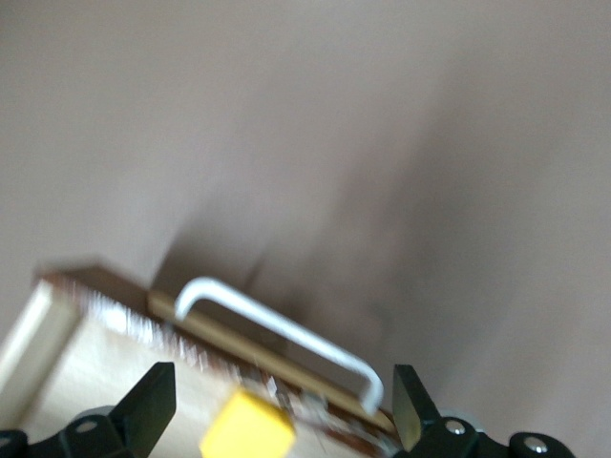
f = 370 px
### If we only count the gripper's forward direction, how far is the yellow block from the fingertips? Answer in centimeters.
roughly 8.0 centimeters

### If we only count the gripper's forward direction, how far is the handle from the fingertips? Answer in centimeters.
roughly 12.5 centimeters

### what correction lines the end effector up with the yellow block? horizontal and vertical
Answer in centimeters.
left 2.9 centimeters, then down 7.9 centimeters

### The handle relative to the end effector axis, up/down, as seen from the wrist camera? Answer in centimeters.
up 0.8 centimeters

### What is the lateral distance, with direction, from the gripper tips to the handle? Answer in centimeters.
left 6.8 centimeters

